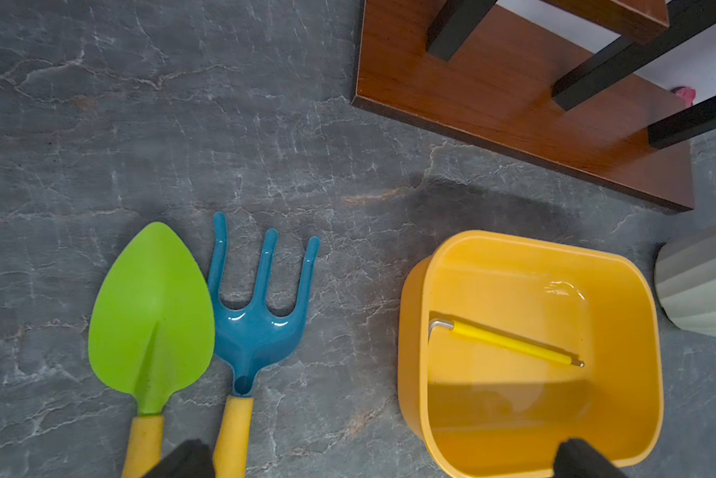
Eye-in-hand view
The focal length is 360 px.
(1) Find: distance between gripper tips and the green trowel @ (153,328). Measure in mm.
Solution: 200
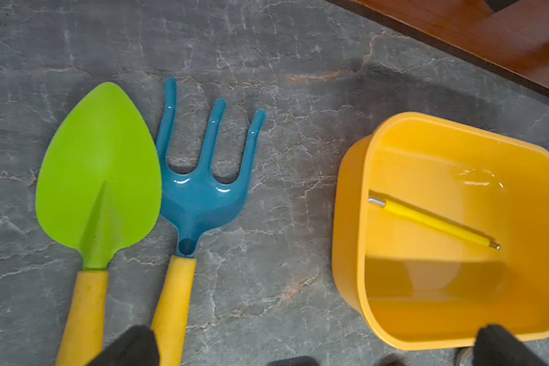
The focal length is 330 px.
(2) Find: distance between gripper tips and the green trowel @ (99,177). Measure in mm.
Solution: 190
